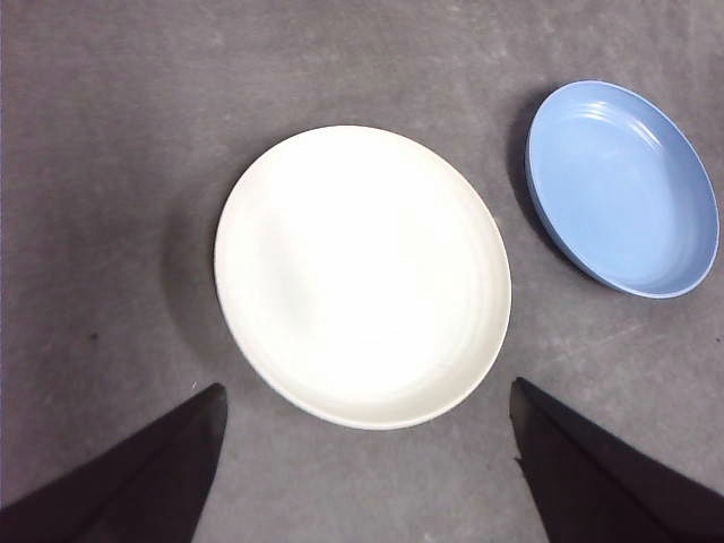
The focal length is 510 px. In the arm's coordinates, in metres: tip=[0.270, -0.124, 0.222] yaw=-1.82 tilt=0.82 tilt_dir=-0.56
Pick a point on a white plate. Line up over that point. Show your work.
White plate: pixel (363, 276)
Where the gripper would land: (267, 455)
Error right in the picture ≈ 0.055 m
Error up in the picture ≈ 0.115 m
Picture right, in the arm's axes = (cos(yaw), sin(yaw)) = (cos(-1.82), sin(-1.82)) = (-0.247, -0.969)
Picture up, in the arm's axes = (-sin(yaw), cos(yaw)) = (0.969, -0.247)
Move = error right × picture right + error up × picture up = 0.055 × (-0.247, -0.969) + 0.115 × (0.969, -0.247) = (0.098, -0.082) m
New position = tip + move = (0.270, -0.124) + (0.098, -0.082) = (0.368, -0.206) m
Distance to move = √(0.098² + (-0.082)²) = 0.128 m
Already lined up (within 0.02 m)? 0.128 ≥ 0.02, so no
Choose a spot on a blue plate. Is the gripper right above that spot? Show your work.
Blue plate: pixel (623, 187)
Where the gripper would land: (267, 455)
Error right in the picture ≈ 0.301 m
Error up in the picture ≈ 0.235 m
Picture right, in the arm's axes = (cos(yaw), sin(yaw)) = (cos(-1.82), sin(-1.82)) = (-0.247, -0.969)
Picture up, in the arm's axes = (-sin(yaw), cos(yaw)) = (0.969, -0.247)
Move = error right × picture right + error up × picture up = 0.301 × (-0.247, -0.969) + 0.235 × (0.969, -0.247) = (0.153, -0.350) m
New position = tip + move = (0.270, -0.124) + (0.153, -0.350) = (0.423, -0.474) m
Distance to move = √(0.153² + (-0.350)²) = 0.382 m
Lined up (within 0.02 m)? 0.382 ≥ 0.02, so no
